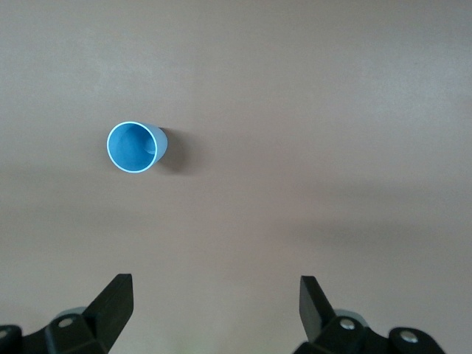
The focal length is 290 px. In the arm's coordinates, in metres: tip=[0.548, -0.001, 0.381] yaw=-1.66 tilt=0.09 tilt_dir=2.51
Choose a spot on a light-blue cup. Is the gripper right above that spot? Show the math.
Light-blue cup: at (136, 144)
Spot straight below the gripper: (239, 171)
Gap right in the picture ≈ -0.187 m
Gap up in the picture ≈ 0.056 m
Picture right, in the arm's axes = (cos(yaw), sin(yaw)) = (cos(-1.66), sin(-1.66)) = (-0.089, -0.996)
Picture up, in the arm's axes = (-sin(yaw), cos(yaw)) = (0.996, -0.089)
Move = gap right × picture right + gap up × picture up = -0.187 × (-0.089, -0.996) + 0.056 × (0.996, -0.089) = (0.072, 0.181) m
New position = tip + move = (0.548, -0.001) + (0.072, 0.181) = (0.620, 0.180) m
Length of the move = √(0.072² + 0.181²) = 0.195 m
Lined up (within 0.02 m)? 0.195 ≥ 0.02, so no
